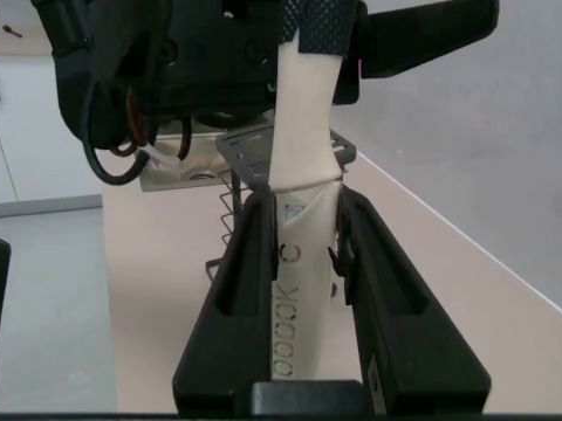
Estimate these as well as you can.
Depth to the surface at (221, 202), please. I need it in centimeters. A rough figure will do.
61 centimeters
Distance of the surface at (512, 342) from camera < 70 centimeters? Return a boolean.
True
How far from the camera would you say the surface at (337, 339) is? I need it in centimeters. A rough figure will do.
41 centimeters
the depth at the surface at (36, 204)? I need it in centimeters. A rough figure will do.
204 centimeters
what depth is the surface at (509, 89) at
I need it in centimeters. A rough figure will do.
58 centimeters
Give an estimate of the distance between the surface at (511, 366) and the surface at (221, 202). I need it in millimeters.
431 millimeters
